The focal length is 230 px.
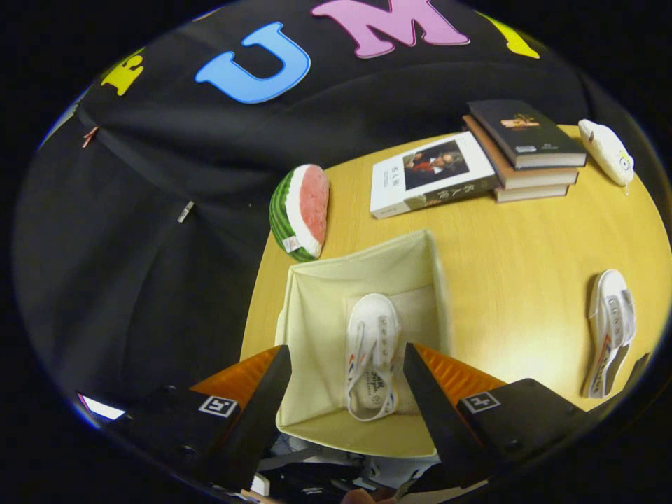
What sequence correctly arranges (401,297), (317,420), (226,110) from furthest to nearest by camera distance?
(226,110) → (401,297) → (317,420)

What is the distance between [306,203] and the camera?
517 millimetres

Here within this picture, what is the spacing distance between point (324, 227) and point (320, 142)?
0.365 meters

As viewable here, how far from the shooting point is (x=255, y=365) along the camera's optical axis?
11.2 cm

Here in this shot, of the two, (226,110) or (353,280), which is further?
(226,110)

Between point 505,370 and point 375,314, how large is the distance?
0.804ft

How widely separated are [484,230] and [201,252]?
2.981ft

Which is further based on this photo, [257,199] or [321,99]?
[257,199]

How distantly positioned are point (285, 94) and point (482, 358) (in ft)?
2.786

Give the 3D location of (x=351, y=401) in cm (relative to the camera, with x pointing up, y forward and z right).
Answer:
(-28.5, 30.5, 2.2)

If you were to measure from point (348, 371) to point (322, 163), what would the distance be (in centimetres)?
70.9

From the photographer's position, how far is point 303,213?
0.510 metres

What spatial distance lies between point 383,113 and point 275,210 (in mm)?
464

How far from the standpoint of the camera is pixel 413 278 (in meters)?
0.332

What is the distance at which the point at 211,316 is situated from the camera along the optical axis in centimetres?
76.1

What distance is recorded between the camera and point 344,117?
0.588 m

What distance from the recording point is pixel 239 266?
0.907m

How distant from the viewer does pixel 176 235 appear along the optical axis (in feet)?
2.353

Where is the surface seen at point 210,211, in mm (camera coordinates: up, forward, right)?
(190, 818, -508)

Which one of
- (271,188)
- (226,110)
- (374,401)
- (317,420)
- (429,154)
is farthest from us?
(271,188)

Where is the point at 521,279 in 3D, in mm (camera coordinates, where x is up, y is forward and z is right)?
(-47, 277, 296)

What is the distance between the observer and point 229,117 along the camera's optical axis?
1.811 feet

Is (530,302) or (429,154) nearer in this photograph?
(530,302)
